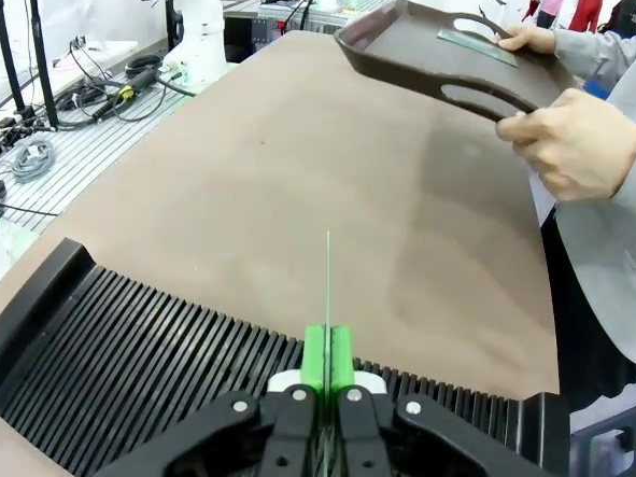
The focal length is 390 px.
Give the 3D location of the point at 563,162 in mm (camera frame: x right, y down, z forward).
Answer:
(179, -57, 239)

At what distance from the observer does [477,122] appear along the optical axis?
67.6cm

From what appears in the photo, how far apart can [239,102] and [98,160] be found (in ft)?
1.150

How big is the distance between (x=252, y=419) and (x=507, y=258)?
408 mm

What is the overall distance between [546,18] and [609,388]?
2.496 m

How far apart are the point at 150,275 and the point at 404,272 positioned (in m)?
0.259

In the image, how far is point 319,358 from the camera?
0.123 metres

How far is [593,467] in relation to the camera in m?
0.910

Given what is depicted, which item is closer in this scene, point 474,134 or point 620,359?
point 620,359

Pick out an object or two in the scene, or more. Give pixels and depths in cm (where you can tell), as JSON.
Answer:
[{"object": "long green PCB", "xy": [328, 303]}, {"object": "black slotted rack", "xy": [140, 370], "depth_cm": 26.9}]

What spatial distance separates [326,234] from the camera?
42.2 cm

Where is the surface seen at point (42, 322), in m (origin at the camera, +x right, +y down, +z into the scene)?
(-0.247, 0.073, 0.278)

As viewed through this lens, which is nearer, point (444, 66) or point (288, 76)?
point (444, 66)

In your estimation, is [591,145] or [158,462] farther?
[591,145]

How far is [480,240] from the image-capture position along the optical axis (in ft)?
1.434

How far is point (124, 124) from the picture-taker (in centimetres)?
83.7

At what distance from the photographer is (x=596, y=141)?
0.729 ft

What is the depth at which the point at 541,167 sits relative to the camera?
0.846 ft
